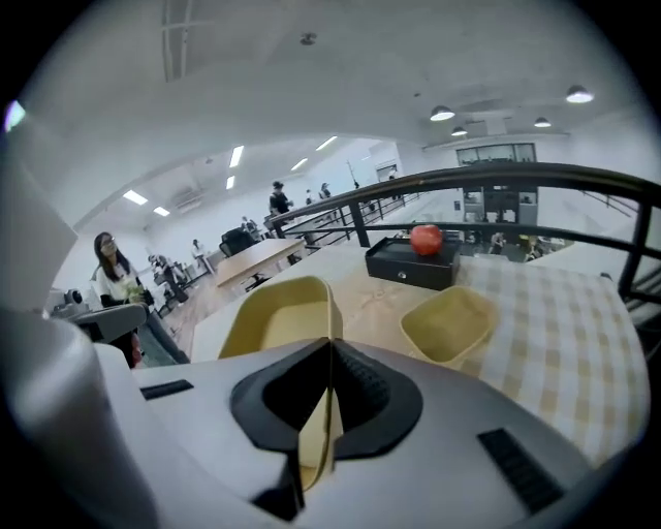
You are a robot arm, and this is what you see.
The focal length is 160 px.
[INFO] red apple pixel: <426, 239>
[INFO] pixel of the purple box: No purple box in view.
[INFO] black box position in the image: <415, 262>
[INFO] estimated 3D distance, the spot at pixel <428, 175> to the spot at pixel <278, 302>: 0.709 metres.
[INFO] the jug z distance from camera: No jug in this image.
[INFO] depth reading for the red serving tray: Not found.
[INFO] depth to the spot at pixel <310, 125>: 2.250 metres.
